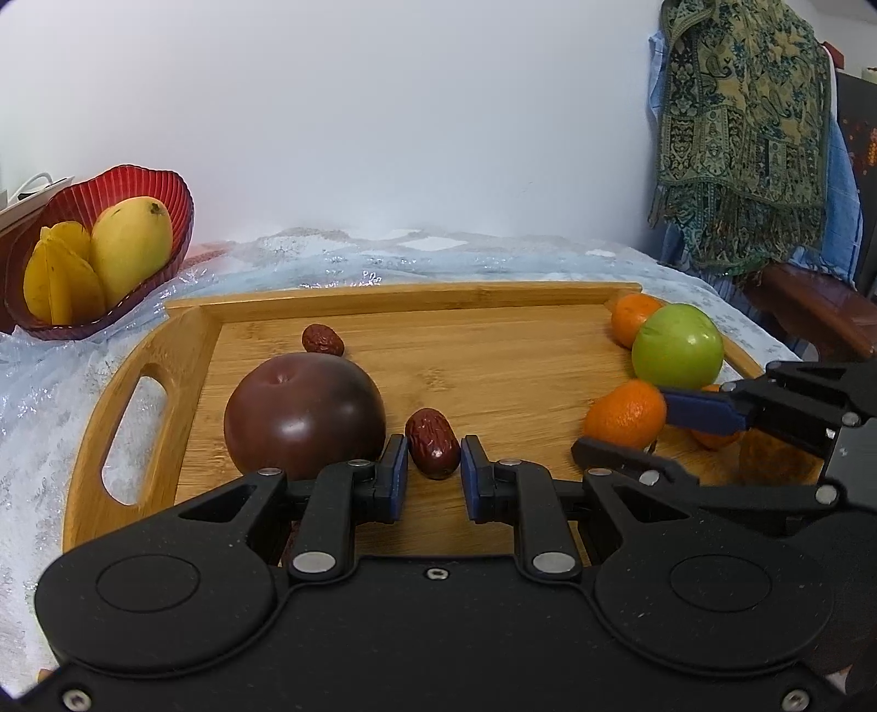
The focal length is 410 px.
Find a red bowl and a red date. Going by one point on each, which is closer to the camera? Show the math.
Red bowl: at (123, 181), depth ~ 32.2 cm
Red date: at (433, 446), depth ~ 15.7 cm
Compare the depths: 15.7 < 32.2
Closer: red date
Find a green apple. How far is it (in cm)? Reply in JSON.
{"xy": [677, 347], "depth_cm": 20.1}
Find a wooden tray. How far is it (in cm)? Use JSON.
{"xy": [513, 359], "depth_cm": 24.9}
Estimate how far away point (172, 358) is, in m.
0.192
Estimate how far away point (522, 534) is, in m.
0.069
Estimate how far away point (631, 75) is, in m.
0.516
